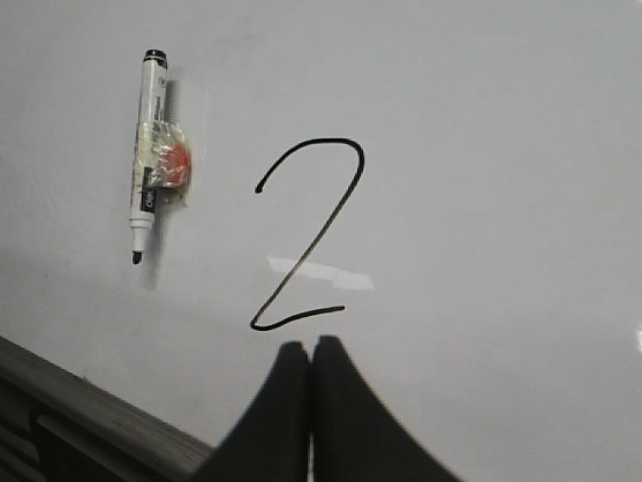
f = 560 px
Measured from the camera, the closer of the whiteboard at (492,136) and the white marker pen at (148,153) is the whiteboard.
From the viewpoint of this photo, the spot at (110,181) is 39.9 cm away.
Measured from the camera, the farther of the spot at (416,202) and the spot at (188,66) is the spot at (188,66).
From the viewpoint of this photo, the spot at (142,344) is 35.1 cm away.
